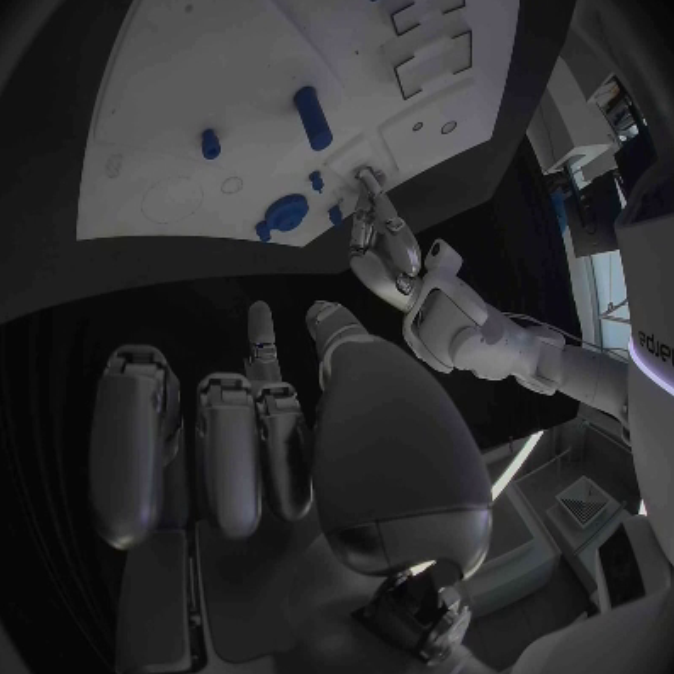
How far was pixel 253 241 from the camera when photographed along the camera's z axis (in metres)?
0.35

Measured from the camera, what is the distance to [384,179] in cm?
31.4

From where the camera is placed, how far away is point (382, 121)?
20.5 cm

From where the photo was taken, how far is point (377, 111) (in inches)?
7.43

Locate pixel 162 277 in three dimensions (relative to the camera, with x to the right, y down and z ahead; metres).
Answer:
(-0.272, -0.081, 0.289)

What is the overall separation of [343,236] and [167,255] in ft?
1.21

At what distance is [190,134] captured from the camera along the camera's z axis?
11.4cm

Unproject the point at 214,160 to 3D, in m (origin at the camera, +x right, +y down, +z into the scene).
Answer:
(-0.095, -0.118, 0.149)

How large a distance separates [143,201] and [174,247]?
103 millimetres

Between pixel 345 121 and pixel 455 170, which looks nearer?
pixel 345 121

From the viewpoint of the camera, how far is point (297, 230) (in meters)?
0.38

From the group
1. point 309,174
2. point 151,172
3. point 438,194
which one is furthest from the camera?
point 438,194

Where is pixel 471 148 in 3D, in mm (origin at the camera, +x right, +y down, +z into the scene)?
(224, -249, 298)

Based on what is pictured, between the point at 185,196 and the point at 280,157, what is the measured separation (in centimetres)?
9.8

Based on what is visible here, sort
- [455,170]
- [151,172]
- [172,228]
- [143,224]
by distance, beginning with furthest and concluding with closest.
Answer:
[455,170], [172,228], [143,224], [151,172]

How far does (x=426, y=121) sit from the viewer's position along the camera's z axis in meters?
0.21

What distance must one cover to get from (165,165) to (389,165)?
0.903 feet

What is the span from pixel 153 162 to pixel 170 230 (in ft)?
0.32

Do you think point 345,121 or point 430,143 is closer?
point 345,121

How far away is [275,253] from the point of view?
0.44 meters

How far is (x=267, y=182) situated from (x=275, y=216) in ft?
0.17

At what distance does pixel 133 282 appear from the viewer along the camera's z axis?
248 mm

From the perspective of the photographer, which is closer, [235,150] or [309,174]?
[235,150]
